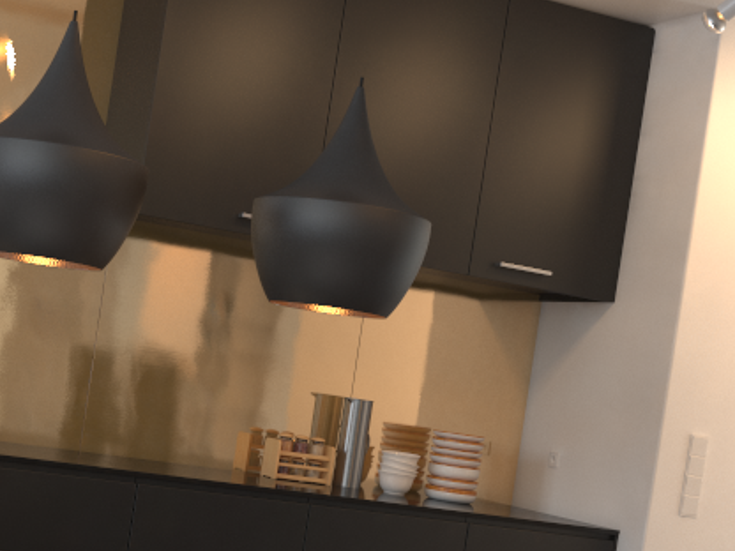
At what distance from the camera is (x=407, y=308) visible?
6.25 metres

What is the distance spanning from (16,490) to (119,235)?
1.78m

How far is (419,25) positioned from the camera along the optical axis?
573 cm

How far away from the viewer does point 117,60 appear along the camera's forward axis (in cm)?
565

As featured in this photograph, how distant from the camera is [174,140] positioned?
17.3 ft

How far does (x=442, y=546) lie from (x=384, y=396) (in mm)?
863

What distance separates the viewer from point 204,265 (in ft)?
19.1

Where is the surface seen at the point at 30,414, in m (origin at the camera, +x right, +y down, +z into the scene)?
(-1.21, 0.50, 5.51)

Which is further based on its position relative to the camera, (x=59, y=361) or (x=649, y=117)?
(x=649, y=117)

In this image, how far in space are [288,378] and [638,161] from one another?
1554 mm

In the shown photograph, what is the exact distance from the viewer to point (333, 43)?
556 centimetres

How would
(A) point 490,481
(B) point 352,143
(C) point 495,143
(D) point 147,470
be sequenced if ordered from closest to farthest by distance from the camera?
(B) point 352,143, (D) point 147,470, (C) point 495,143, (A) point 490,481

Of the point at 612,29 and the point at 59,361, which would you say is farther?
the point at 612,29

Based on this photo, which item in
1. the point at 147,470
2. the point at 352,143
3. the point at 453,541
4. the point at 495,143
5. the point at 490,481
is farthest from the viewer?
the point at 490,481

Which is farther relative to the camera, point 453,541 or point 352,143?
point 453,541

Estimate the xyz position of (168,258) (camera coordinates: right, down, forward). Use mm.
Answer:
(-734, -64, 5769)

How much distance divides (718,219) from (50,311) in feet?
7.97

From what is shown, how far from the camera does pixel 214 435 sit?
5.85 meters

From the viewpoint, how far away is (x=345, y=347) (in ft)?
20.1

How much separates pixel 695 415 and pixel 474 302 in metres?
1.02

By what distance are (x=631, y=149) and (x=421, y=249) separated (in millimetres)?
2767

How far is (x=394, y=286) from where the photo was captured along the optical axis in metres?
3.53

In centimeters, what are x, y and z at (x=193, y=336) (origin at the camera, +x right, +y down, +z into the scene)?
(-65, 23, 581)
